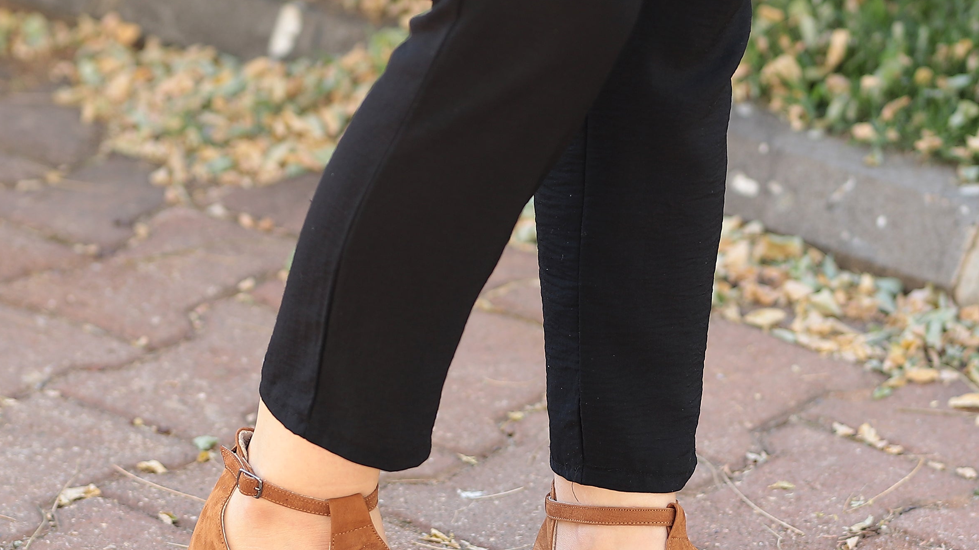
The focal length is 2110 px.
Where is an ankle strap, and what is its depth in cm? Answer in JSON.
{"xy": [272, 490], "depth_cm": 127.6}
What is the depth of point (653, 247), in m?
1.268
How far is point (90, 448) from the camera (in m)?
1.631
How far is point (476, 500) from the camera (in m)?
1.609
